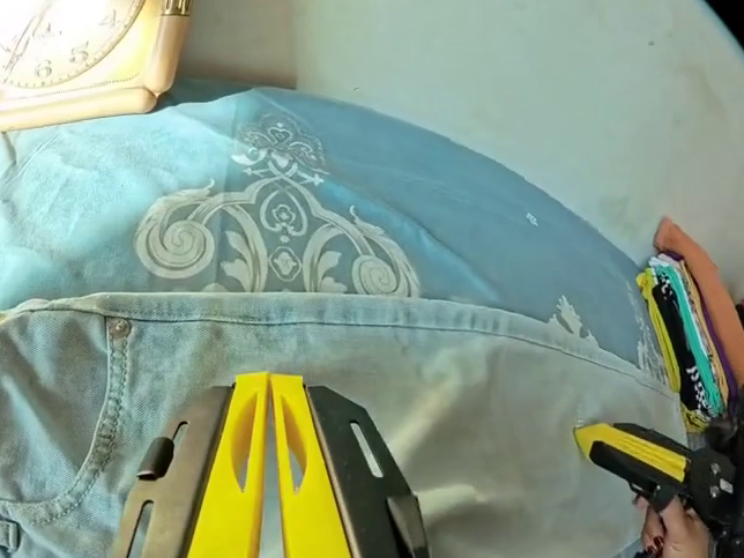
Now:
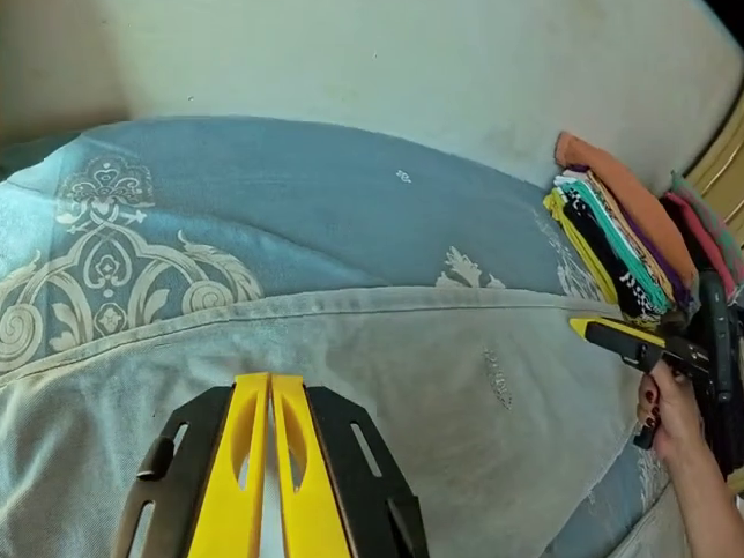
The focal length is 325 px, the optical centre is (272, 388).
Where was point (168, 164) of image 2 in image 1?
[339, 142]
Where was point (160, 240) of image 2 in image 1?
[333, 208]
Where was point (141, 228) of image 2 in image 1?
[316, 191]
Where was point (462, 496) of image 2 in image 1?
[539, 512]
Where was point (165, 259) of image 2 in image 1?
[338, 226]
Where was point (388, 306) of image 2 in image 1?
[513, 330]
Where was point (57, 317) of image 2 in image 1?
[230, 244]
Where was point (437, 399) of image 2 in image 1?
[537, 422]
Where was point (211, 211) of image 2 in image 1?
[380, 198]
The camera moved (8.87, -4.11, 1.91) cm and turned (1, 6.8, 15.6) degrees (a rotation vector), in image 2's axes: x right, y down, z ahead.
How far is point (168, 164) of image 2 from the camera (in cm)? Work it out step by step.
In image 1: (339, 142)
Lens distortion: too large to triangulate
Depth ~ 34.0 cm
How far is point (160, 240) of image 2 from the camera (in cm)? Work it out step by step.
In image 1: (333, 208)
Lens distortion: too large to triangulate
Depth ~ 29.5 cm
